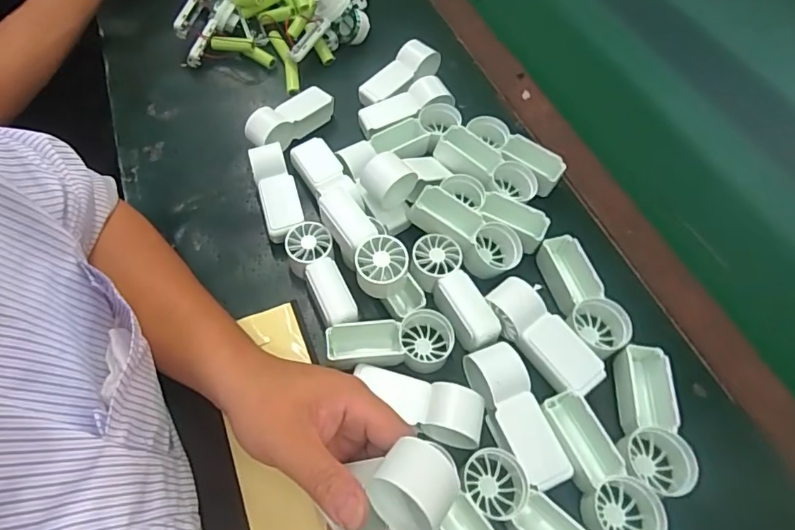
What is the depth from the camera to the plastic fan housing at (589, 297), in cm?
40.7
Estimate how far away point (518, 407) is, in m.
0.35
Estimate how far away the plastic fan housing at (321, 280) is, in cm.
42.9
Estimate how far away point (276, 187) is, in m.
0.46
